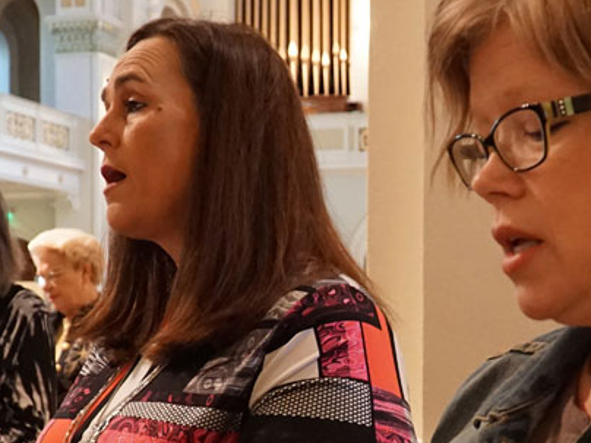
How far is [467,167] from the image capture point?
1203mm

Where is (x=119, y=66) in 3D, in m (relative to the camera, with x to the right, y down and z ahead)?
(-0.30, -0.26, 1.95)

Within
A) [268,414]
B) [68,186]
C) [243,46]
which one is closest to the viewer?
[268,414]

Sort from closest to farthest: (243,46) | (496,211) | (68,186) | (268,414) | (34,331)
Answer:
(496,211) < (268,414) < (243,46) < (34,331) < (68,186)

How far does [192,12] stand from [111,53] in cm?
250

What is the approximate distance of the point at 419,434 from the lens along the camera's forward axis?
2566 millimetres

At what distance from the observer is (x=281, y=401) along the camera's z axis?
1609mm

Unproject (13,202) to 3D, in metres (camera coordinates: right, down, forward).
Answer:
(-4.53, -0.31, 18.58)

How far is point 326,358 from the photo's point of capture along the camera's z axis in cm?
164

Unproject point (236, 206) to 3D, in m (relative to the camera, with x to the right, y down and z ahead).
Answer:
(-0.09, -0.02, 1.81)

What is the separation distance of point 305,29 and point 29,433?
1643cm

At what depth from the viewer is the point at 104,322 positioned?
6.70 feet

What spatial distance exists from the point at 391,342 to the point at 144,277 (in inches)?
23.2

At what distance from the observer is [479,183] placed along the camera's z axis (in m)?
1.06

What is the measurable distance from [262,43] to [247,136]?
197 millimetres

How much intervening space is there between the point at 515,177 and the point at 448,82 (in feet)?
0.61

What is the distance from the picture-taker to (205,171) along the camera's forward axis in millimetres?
1863

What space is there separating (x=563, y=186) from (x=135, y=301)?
1.20m

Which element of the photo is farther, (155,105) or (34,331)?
(34,331)

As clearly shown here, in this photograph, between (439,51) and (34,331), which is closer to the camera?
(439,51)

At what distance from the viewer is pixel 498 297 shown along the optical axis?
2.47m

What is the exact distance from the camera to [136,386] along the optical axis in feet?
5.87

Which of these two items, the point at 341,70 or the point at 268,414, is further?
the point at 341,70
